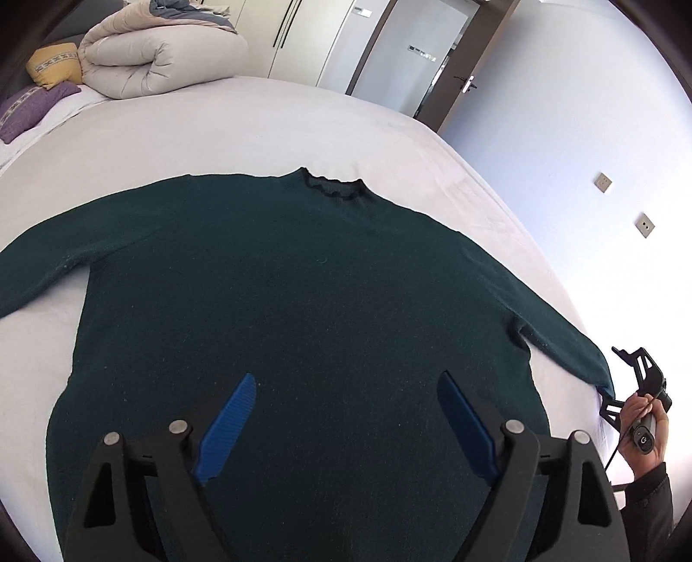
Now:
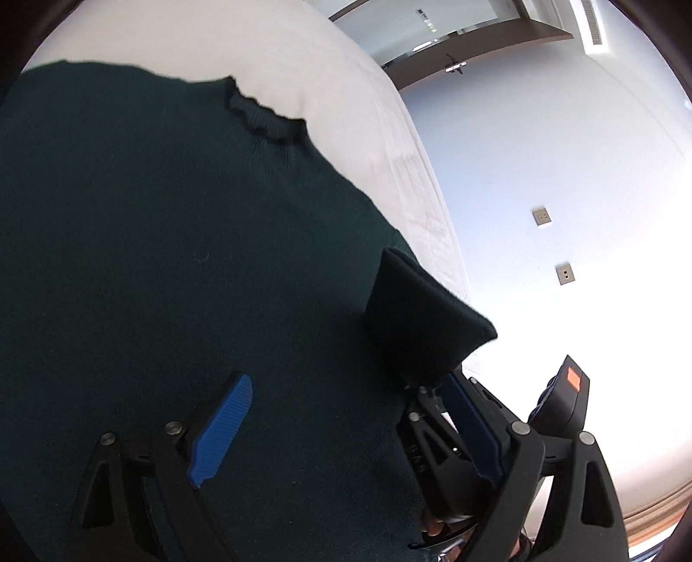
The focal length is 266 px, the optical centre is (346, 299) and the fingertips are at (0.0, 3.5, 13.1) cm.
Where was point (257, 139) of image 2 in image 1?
[335, 199]
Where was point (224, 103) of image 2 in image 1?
[306, 184]
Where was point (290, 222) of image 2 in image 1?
[373, 238]
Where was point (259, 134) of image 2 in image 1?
[335, 196]
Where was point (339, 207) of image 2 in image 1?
[406, 225]
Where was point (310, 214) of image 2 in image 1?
[386, 232]
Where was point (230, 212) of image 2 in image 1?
[333, 238]
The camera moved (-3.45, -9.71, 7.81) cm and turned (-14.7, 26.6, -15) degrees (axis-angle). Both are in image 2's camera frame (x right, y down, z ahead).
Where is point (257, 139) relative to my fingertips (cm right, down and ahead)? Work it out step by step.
Match in image 1: (335, 199)
Lens distortion: too large to triangulate
Estimated depth: about 18.5 cm
Right of the camera: about -7.5 cm
Down from the camera: about -13.5 cm
From the fingertips = (right, down, depth) - fingertips = (-7.5, -13.5, 18.5) - (0.0, 3.5, 13.1) = (-7.5, -17.0, 5.4) cm
Is that point where the fingertips would close? no
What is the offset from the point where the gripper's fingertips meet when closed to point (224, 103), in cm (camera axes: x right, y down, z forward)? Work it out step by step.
Match in image 1: (306, 184)
Lens distortion: too large to triangulate
Estimated depth: about 16.0 cm
Right of the camera: about -10.2 cm
Down from the camera: about -16.4 cm
From the fingertips = (right, down, depth) - fingertips = (-10.2, -16.4, 16.0) - (0.0, 3.5, 13.1) = (-10.2, -19.9, 2.9) cm
Is that point where the fingertips would close? no
